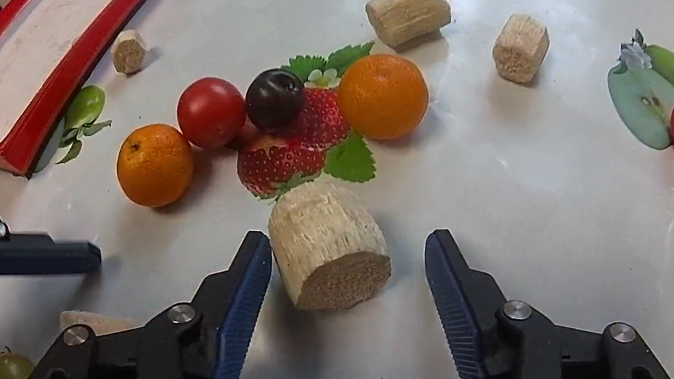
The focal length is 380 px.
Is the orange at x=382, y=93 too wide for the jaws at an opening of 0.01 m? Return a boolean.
True
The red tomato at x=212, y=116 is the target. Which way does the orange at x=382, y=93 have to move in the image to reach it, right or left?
left
